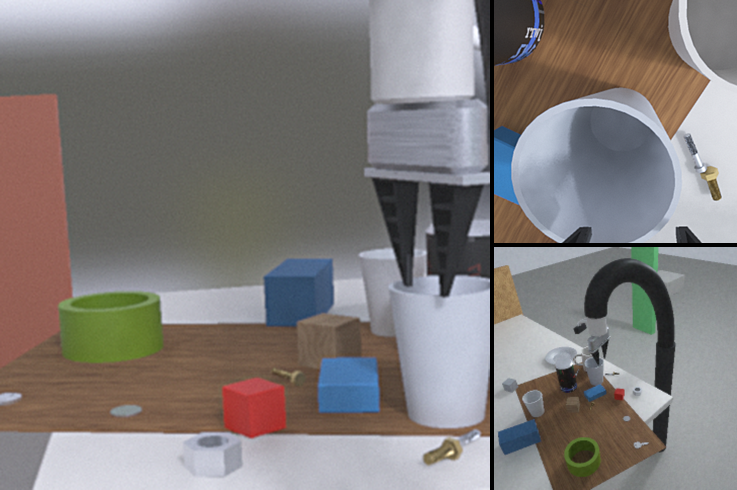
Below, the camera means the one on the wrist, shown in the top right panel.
1. What is the Euclidean distance between the cup @ (598, 170) and the bolt @ (695, 154), in centimeters?
7.5 centimetres
2. What is the Euclidean distance between the point at (566, 182) and the point at (571, 140), in centimeters?
2.9 centimetres
3. What is the Euclidean distance between the point at (581, 49) and the point at (734, 163), in centimeters?
14.7 centimetres
4. What is the Euclidean distance between the point at (706, 2) and the point at (606, 199), in centimeters?
14.2 centimetres
5. Where along the depth axis is the cup @ (598, 170), counting from the camera, in centimeters?
18.6 centimetres
6. The point at (581, 49): less than 40 centimetres from camera?
yes
